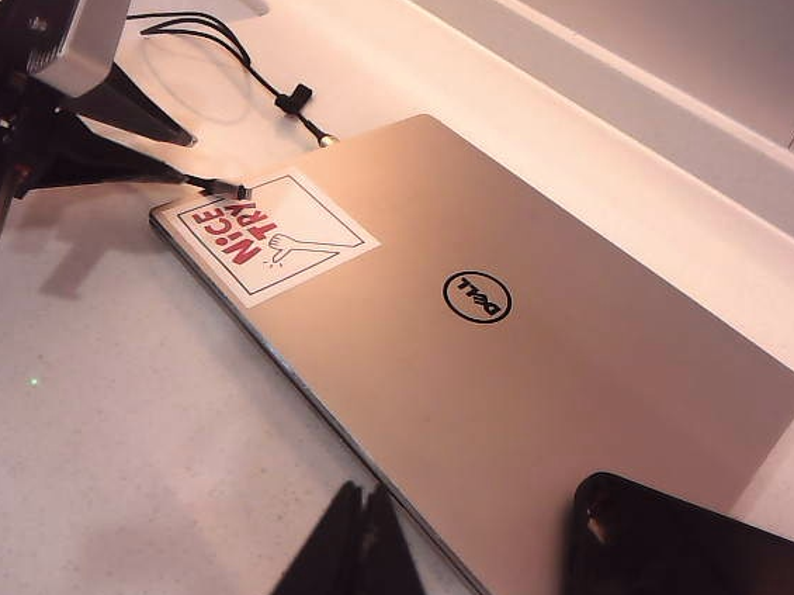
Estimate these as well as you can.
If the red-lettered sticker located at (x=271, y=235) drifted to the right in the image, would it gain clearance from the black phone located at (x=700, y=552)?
No.

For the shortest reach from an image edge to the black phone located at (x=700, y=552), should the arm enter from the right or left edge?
Right.

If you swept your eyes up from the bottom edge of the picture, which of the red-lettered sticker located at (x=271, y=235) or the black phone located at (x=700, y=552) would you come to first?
The black phone.

